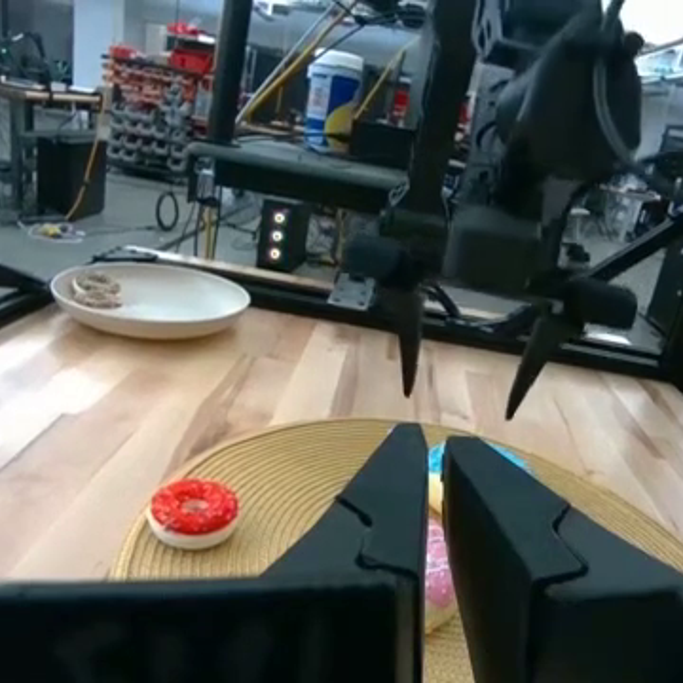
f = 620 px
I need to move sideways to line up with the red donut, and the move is 0.11 m to the left.
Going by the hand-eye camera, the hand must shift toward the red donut down.
